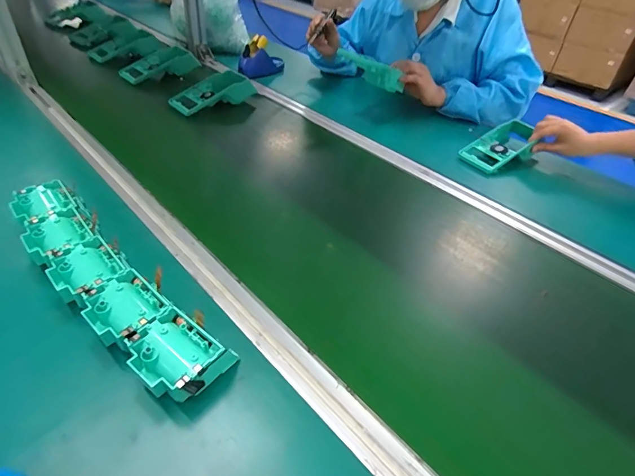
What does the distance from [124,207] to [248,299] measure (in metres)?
0.262

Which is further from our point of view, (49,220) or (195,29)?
(195,29)

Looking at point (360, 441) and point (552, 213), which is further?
point (552, 213)

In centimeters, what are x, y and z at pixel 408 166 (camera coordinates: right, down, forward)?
(17.3, -13.7, 75.1)

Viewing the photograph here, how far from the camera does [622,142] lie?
727 millimetres

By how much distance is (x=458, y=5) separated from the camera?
91.3 cm

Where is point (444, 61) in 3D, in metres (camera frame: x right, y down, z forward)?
(0.316, -0.439, 0.981)

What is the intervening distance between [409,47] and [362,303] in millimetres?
649

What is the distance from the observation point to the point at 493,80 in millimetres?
952

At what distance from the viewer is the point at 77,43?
1144 mm

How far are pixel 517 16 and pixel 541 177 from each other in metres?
0.398

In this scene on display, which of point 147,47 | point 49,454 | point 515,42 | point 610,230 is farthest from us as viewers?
point 147,47

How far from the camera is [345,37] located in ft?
3.649

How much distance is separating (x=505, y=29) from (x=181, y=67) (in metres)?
0.771

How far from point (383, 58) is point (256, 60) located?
34.4 cm

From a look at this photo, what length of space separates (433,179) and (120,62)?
3.013 ft

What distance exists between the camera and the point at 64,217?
0.486m

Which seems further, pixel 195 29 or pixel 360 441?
pixel 195 29

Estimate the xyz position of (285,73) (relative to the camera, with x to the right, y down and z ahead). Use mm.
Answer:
(-90, -465, 1114)

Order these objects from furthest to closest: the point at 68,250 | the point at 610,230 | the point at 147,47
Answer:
the point at 147,47
the point at 610,230
the point at 68,250

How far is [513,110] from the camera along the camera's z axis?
94.7 cm

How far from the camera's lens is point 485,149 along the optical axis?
0.788 m

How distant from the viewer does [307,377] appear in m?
0.385
